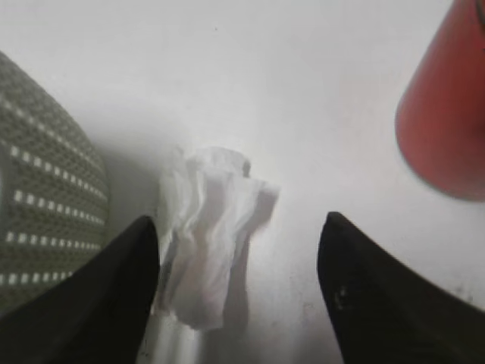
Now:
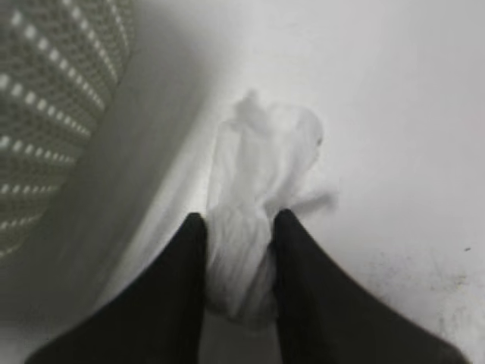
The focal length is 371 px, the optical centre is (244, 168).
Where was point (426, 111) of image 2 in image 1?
[301, 144]
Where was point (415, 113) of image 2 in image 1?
[293, 148]
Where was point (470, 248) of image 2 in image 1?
hidden
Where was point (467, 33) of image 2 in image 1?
[317, 75]
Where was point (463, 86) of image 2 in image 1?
[324, 117]
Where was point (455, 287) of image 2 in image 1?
hidden
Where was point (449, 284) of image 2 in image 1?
hidden
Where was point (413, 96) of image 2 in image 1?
[288, 136]
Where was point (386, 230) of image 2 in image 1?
[295, 248]
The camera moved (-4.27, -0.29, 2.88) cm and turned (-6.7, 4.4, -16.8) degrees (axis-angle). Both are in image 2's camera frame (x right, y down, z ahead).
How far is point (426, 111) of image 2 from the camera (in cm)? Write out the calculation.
Same point in image 1: (301, 144)
Lens distortion: small
With the camera's turn undone = (301, 144) rotated by (6.7, -4.4, 16.8) degrees = (284, 114)
Parallax in x = 284 − 426 = -142 px
Pixels from centre = 284 − 244 = 40 px
Depth = (focal length × move right − pixels from centre × move ahead) ÷ parallax = (371 × (-4.27) − 40 × 2.88) ÷ (-142) = (-1584.17 − 115.2) ÷ (-142) = -1699.37 ÷ (-142) = 12.0 cm
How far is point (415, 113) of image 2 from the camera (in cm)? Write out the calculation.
Same point in image 1: (293, 148)
Lens distortion: small
With the camera's turn undone = (293, 148) rotated by (6.7, -4.4, 16.8) degrees = (275, 116)
Parallax in x = 275 − 415 = -140 px
Pixels from centre = 275 − 244 = 31 px
Depth = (focal length × move right − pixels from centre × move ahead) ÷ parallax = (371 × (-4.27) − 31 × 2.88) ÷ (-140) = (-1584.17 − 89.28) ÷ (-140) = -1673.45 ÷ (-140) = 12.0 cm
